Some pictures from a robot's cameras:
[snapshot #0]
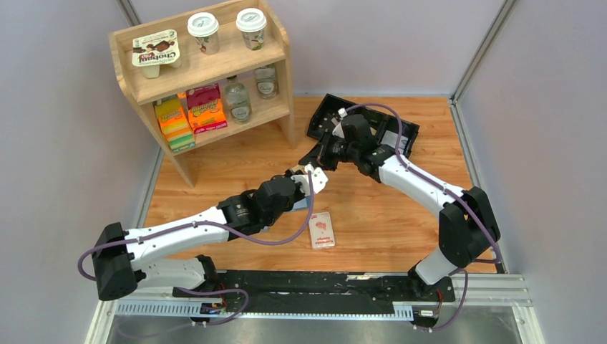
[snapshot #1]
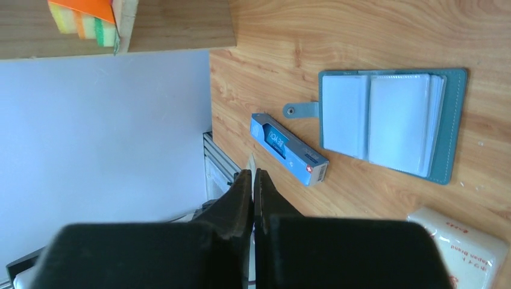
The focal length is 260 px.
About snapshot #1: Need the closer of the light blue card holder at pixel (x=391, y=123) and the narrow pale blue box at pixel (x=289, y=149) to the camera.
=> The light blue card holder.
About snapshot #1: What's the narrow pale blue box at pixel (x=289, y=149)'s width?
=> 4.7 centimetres.
